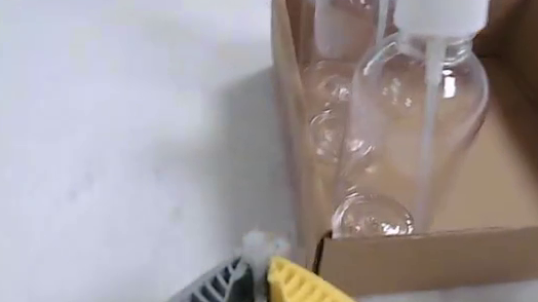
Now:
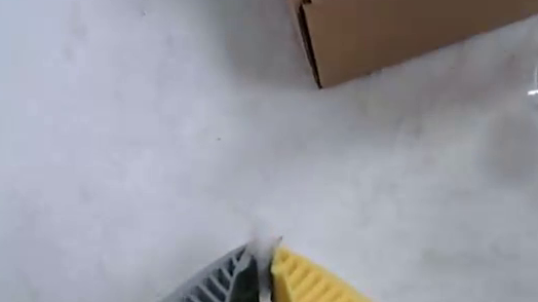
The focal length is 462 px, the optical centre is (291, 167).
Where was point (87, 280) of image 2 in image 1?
out of view
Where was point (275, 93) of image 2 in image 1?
hidden
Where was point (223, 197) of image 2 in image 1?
out of view
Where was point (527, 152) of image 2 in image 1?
out of view
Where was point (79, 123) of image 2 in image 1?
[57, 276]
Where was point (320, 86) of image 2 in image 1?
hidden
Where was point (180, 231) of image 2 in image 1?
out of view
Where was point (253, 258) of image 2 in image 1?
on the gripper
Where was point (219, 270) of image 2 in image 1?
on the gripper
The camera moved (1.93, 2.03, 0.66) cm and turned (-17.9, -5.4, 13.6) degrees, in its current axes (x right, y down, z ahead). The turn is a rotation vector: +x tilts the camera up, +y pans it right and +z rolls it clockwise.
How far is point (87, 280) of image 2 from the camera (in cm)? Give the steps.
Match in image 1: out of view, so can't triangulate
Depth by eye: about 17.2 cm
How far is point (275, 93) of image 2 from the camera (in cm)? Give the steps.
Match in image 1: hidden, so can't triangulate
Depth by eye: about 18.6 cm
